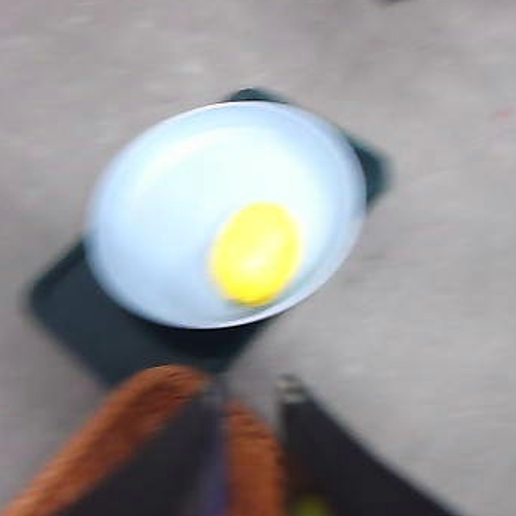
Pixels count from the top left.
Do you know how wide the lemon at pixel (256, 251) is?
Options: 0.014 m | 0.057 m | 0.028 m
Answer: 0.057 m
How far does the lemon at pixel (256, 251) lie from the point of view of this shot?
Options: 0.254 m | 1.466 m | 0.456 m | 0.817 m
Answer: 0.456 m
